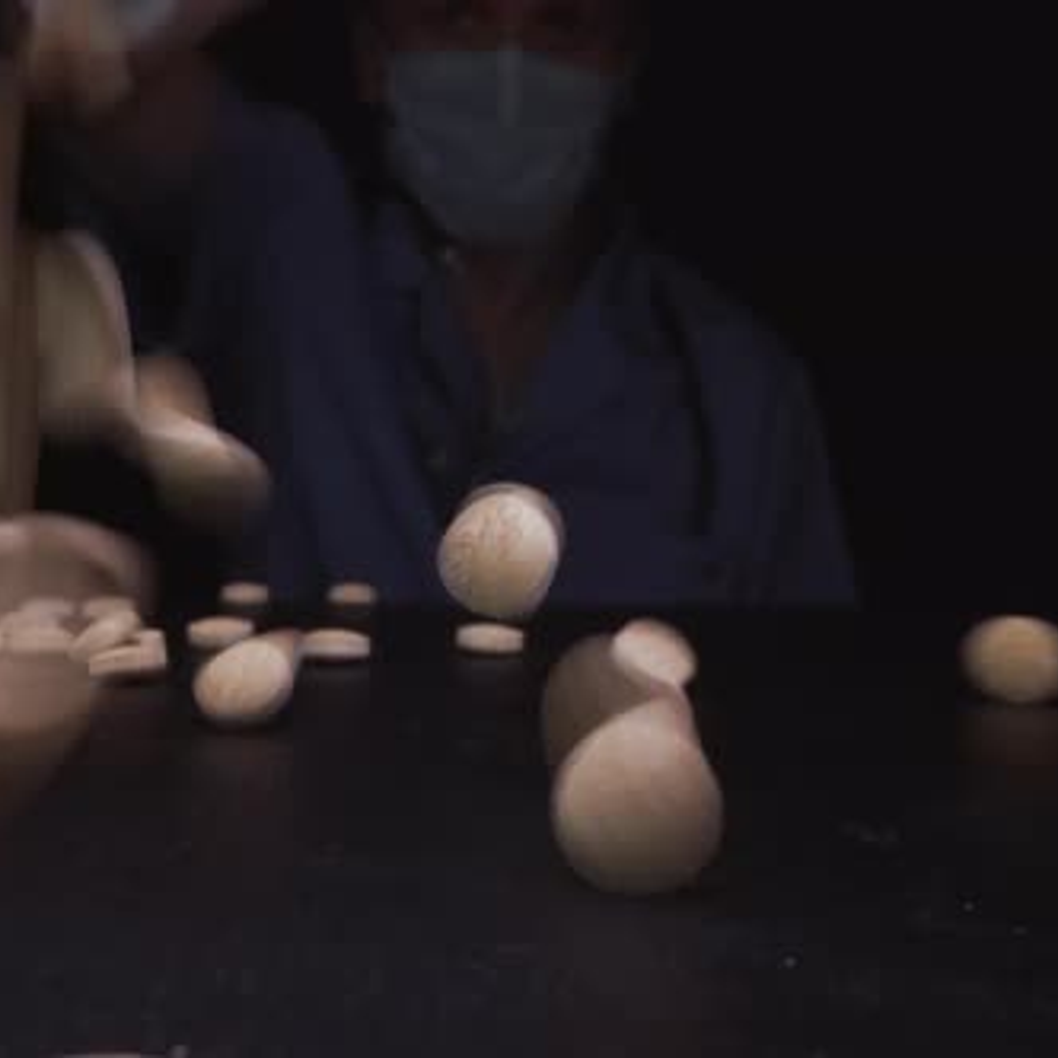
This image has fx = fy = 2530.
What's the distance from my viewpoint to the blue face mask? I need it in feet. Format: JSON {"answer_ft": 5.2}
